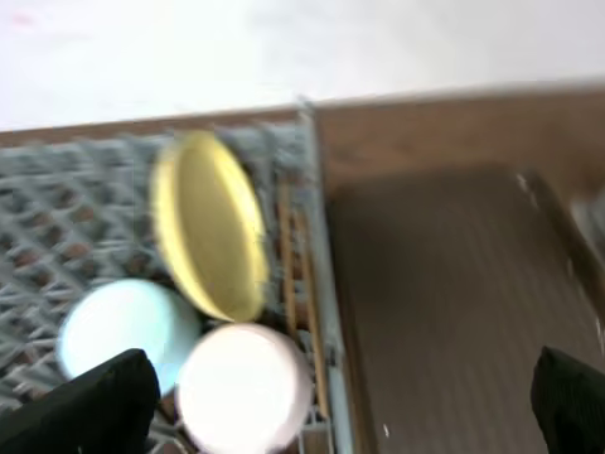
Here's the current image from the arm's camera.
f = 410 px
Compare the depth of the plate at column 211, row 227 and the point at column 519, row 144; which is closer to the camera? The plate at column 211, row 227.
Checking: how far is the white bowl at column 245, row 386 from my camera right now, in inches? 13 in.
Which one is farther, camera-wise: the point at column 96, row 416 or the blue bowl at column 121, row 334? The blue bowl at column 121, row 334.
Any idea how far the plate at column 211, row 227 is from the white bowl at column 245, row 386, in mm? 160 mm.
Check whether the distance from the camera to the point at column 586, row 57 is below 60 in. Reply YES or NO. YES.
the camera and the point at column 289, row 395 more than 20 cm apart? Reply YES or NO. YES.
